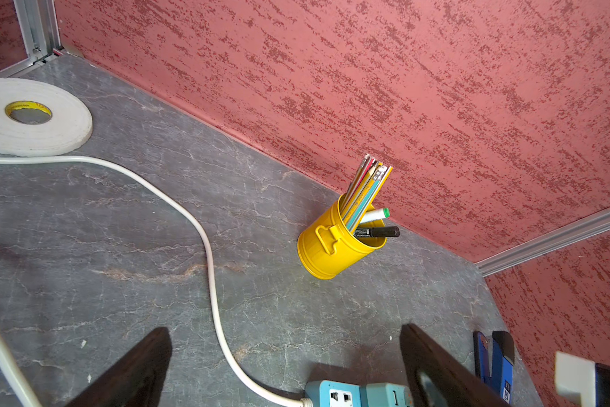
sideways + vertical offset from gripper axis to the teal plug at (x=385, y=398)
In m, please. Count left and up as positive.
Answer: [-0.113, -0.212]
how far forward along the gripper's pointing direction is the teal plug at (x=385, y=398) relative to the finger tips
In m, please.
Answer: 0.080
